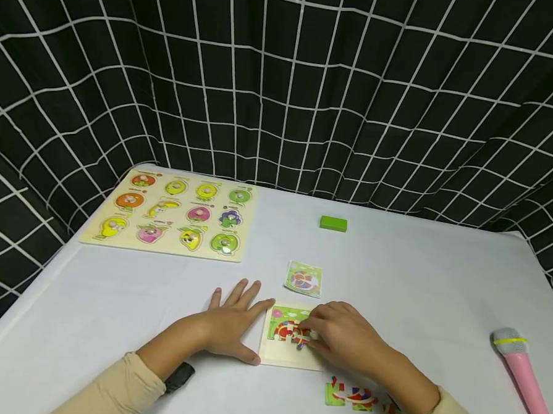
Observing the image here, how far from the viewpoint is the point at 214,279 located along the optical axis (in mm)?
550

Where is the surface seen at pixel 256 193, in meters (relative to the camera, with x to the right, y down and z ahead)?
(-0.045, -0.036, 0.708)

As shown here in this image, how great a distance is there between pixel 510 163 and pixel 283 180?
488mm

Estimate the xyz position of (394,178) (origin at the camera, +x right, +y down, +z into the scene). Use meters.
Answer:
(0.262, -0.070, 0.629)

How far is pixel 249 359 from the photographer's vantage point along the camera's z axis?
445 millimetres

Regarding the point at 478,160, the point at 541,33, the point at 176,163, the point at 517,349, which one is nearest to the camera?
the point at 541,33

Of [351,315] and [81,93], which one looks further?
[81,93]

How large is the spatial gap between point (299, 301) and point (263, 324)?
0.077 meters

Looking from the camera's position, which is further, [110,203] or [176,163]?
[176,163]

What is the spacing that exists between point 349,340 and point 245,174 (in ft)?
1.549

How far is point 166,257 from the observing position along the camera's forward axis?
0.570 meters

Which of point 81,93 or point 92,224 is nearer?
point 81,93

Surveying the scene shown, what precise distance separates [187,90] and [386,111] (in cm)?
36.2

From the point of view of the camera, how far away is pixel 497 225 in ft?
2.464

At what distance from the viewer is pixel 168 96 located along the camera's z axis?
57.5 cm

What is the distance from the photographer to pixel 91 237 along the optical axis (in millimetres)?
582

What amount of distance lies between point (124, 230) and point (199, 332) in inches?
12.15

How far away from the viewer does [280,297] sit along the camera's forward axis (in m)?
0.534

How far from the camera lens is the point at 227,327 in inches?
16.41

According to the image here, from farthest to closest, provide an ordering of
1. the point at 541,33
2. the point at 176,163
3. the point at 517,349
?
1. the point at 176,163
2. the point at 517,349
3. the point at 541,33

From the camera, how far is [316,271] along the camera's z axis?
1.890ft

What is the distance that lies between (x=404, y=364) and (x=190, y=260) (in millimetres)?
397

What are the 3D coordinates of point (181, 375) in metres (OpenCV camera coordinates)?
(-0.127, 0.254, 0.421)
